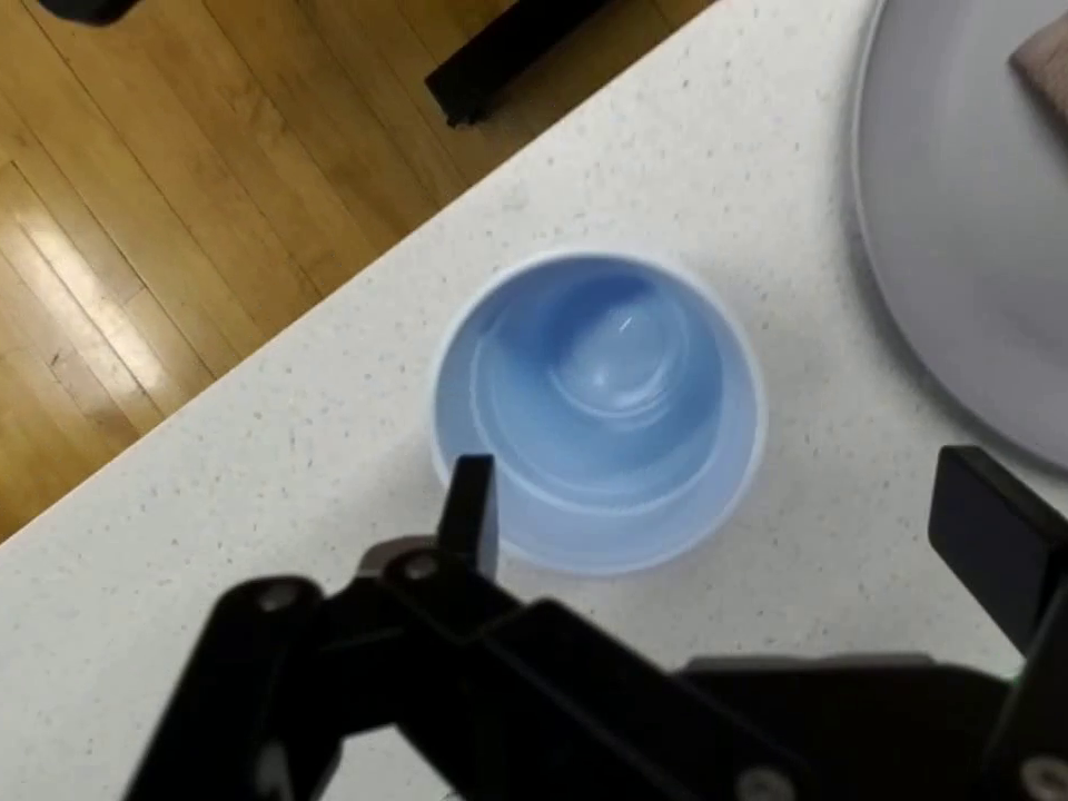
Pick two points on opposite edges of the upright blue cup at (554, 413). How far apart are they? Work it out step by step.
True size ≈ 9.1 cm
Edges: (431, 413), (765, 413)
Size in pixels = 765 - 431 = 334 px
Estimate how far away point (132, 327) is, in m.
1.311
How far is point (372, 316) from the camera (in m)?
0.345
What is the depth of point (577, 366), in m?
0.335
